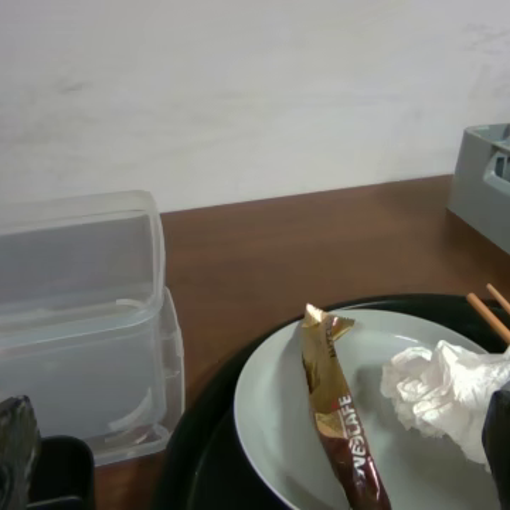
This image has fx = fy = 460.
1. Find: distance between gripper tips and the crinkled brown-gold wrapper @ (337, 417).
Around 7.5 inches.
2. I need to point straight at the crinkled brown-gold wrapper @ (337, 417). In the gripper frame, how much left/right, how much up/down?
Right 1.7 inches, down 5.2 inches.
